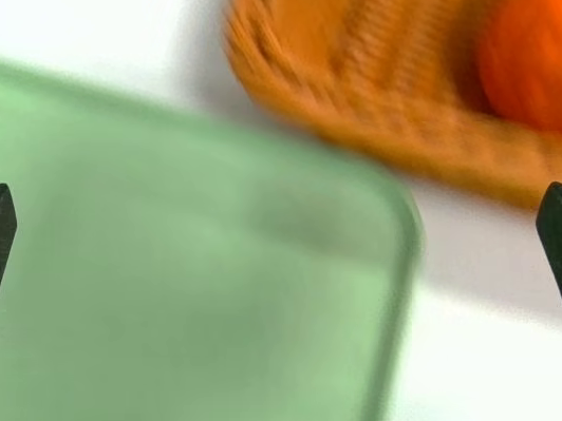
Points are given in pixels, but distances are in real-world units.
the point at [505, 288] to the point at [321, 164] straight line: 90 millimetres
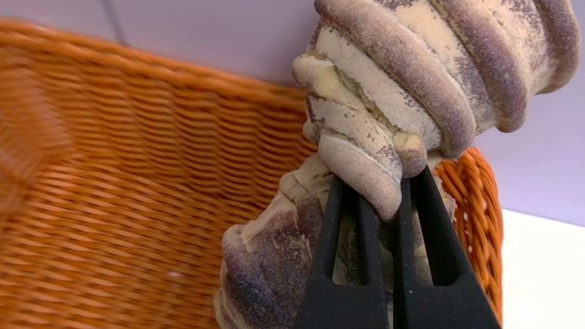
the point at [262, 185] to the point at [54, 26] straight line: 139 millimetres
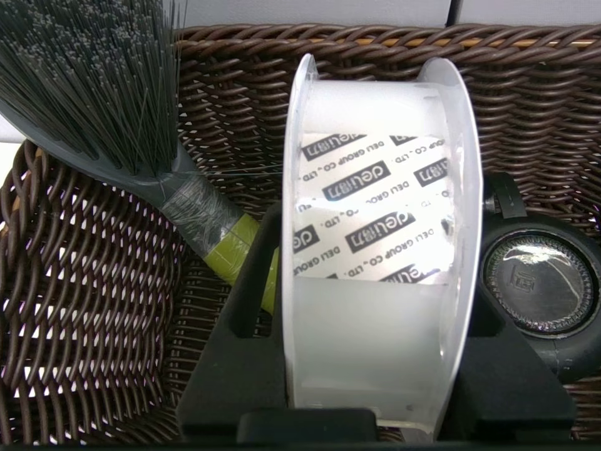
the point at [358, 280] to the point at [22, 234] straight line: 143 millimetres
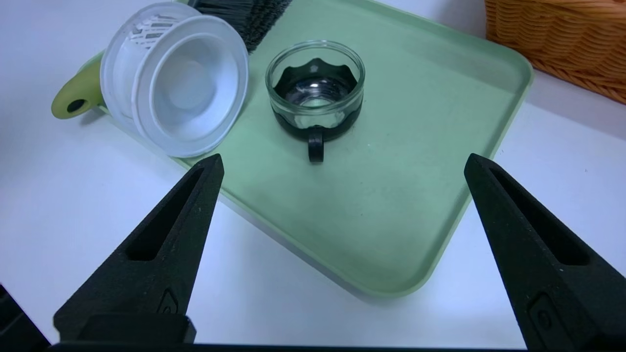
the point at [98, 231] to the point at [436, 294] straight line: 257 millimetres
